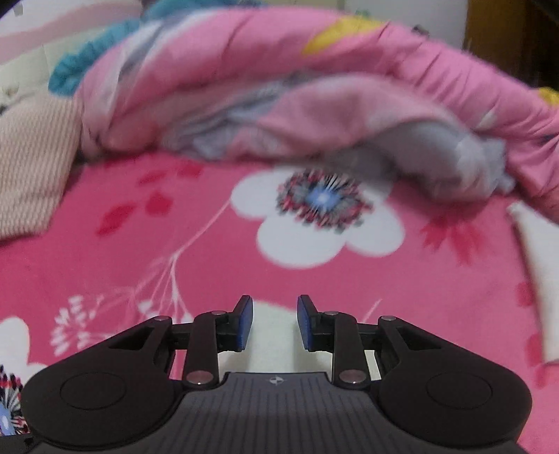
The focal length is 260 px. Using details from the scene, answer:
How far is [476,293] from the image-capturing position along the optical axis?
25.2 centimetres

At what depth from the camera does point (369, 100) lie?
1.045 ft

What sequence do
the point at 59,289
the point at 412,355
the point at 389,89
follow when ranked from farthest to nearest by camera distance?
the point at 389,89, the point at 59,289, the point at 412,355

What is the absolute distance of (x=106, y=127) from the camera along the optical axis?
0.403 meters

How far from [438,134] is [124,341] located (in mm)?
365

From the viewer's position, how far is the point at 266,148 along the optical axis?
0.409m

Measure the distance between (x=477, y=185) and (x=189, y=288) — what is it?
0.398m

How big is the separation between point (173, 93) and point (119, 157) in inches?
7.58

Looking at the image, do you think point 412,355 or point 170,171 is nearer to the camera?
point 412,355

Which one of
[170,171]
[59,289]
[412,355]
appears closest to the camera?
[412,355]

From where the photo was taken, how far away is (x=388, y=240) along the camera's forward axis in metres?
0.316

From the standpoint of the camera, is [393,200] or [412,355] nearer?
[412,355]

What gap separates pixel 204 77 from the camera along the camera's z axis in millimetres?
374

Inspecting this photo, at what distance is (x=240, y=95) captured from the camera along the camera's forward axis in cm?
39.5

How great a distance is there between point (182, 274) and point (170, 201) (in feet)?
0.485

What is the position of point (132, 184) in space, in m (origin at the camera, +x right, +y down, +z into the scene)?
(-0.256, -0.078, 0.405)

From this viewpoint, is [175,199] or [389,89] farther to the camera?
[175,199]

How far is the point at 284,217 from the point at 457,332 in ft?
0.844

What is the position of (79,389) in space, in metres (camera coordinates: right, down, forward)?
(-0.047, 0.037, 0.039)

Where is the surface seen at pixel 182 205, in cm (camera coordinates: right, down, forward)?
(-14.2, -3.2, 36.7)

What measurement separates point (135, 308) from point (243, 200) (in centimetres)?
20.9

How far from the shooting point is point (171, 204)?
37.0 cm

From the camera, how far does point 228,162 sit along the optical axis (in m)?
0.439
